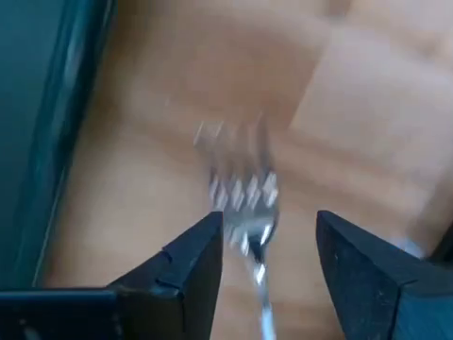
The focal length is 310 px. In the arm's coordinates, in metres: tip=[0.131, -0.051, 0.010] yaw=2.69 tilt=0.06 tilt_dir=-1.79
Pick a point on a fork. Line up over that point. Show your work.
Fork: pixel (243, 193)
Going straight down, the gripper lands at: (270, 202)
Gap right in the image ≈ -0.010 m
Gap up in the image ≈ 0.004 m
Image right, in the arm's axes = (cos(yaw), sin(yaw)) = (cos(2.69), sin(2.69)) = (-0.900, 0.436)
Image up, in the arm's axes = (-sin(yaw), cos(yaw)) = (-0.436, -0.900)
Move = gap right * image right + gap up * image up = -0.010 * (-0.900, 0.436) + 0.004 * (-0.436, -0.900) = (0.007, -0.008) m
New position = tip + move = (0.131, -0.051) + (0.007, -0.008) = (0.138, -0.059) m
Length of the move = sqrt(0.007^2 + (-0.008)^2) = 0.011 m
Lined up already (within 0.02 m)? 0.011 < 0.02, so yes
